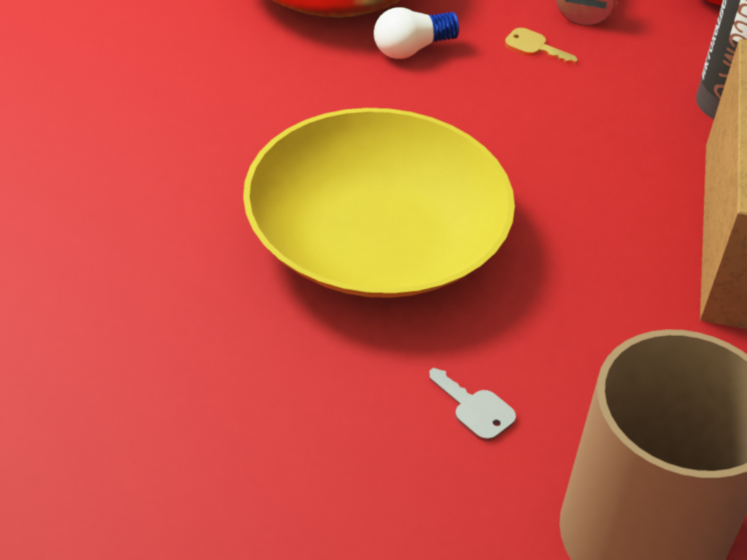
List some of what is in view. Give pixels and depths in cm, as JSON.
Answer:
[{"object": "key", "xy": [534, 45], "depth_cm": 80.7}, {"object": "bowl", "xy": [378, 201], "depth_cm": 70.0}]

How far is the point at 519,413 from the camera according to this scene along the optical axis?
24.02 inches

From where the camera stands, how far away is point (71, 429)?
59.0 cm

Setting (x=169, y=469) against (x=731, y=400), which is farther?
(x=169, y=469)

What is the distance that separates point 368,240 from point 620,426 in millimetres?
180

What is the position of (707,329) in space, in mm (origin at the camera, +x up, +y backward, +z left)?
(-25, -653, -169)

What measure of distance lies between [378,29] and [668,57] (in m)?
0.18

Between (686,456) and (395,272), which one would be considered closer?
(686,456)

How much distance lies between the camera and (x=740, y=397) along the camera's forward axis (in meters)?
0.53

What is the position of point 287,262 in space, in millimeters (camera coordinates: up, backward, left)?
(8, -628, 42)

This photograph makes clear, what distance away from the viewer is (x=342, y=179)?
70.8 centimetres

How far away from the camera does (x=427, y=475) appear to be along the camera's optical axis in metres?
0.58

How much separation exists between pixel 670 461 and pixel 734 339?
3.87 inches

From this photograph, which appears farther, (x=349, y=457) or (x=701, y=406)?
(x=349, y=457)

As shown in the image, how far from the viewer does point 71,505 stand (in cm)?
56.2

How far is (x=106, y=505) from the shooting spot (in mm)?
563

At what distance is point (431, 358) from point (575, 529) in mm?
123

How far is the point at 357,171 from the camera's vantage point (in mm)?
711
